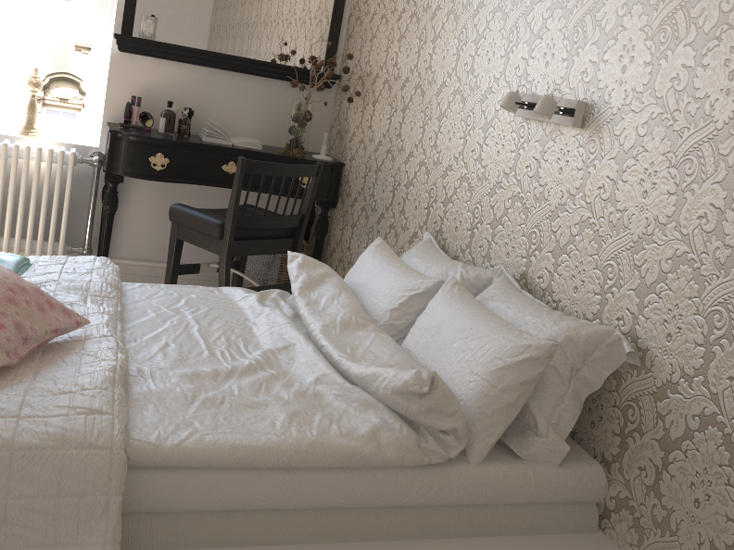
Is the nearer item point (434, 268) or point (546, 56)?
point (546, 56)

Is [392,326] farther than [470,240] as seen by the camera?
No

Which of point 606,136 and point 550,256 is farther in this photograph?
point 550,256

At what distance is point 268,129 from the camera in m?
4.18

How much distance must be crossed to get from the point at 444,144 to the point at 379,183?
63 cm

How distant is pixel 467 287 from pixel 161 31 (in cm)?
227

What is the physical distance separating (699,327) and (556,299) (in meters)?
0.53

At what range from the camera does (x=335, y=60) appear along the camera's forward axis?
371cm

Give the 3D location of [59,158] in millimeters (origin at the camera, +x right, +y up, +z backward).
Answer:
(-1403, 533, -3750)

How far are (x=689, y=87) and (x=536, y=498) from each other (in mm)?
991

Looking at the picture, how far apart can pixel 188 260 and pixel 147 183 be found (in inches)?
17.6

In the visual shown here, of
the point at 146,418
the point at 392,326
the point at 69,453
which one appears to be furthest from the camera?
the point at 392,326

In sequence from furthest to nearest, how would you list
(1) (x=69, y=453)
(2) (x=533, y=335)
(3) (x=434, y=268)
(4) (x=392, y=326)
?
1. (3) (x=434, y=268)
2. (4) (x=392, y=326)
3. (2) (x=533, y=335)
4. (1) (x=69, y=453)

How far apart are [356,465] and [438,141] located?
5.21 ft

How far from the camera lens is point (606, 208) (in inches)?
79.9

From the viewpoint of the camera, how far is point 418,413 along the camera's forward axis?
1762mm

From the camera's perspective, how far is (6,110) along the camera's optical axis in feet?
13.1

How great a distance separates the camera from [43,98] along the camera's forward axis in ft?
13.3

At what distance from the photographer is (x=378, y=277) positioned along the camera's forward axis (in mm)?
2561

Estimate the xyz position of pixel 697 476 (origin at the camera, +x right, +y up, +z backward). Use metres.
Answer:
(0.68, -0.41, -1.69)

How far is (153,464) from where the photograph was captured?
157 centimetres

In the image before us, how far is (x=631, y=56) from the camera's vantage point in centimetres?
198

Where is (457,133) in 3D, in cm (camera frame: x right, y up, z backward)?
(32, 50, -286)
